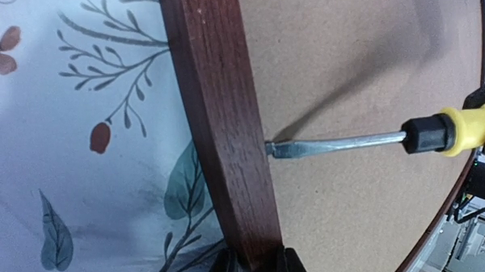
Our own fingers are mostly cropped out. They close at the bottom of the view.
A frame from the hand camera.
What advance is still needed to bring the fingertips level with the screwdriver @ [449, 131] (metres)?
0.011 metres

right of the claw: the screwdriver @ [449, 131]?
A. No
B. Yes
B

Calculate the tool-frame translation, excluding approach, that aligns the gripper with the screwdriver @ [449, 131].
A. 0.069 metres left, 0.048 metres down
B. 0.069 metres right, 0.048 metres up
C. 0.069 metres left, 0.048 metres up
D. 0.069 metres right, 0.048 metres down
B

